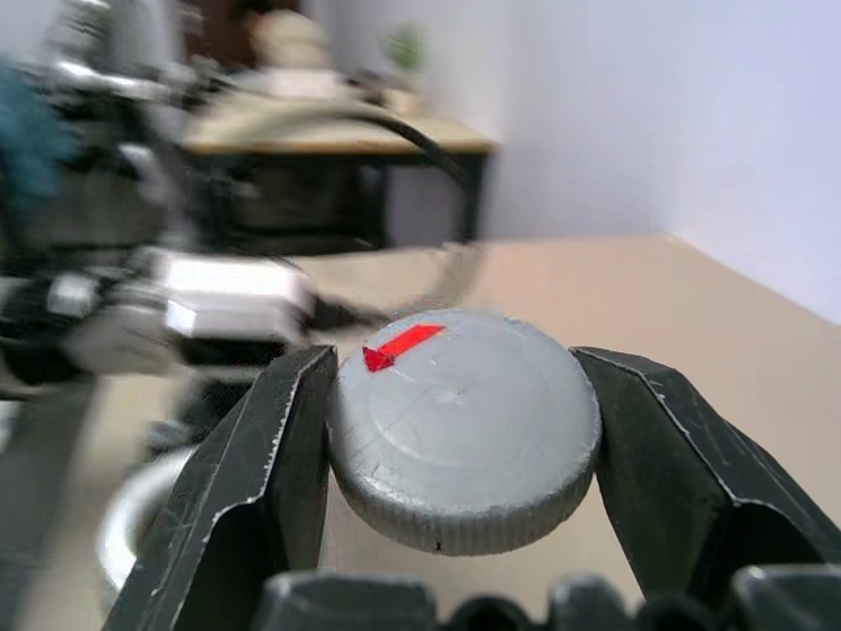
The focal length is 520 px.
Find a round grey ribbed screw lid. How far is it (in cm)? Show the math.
Pixel: (465, 441)
Edge pixels: (331, 407), (594, 460)
Size in pixels = √((594 − 331)² + (460 − 407)²) = 268 px
Actual size ≈ 4.4 cm
Depth = focal length × actual size ÷ size in pixels = 520 × 4.4 ÷ 268 = 8.5 cm
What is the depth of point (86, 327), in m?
0.27
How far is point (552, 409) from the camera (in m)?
0.09
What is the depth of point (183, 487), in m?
0.06
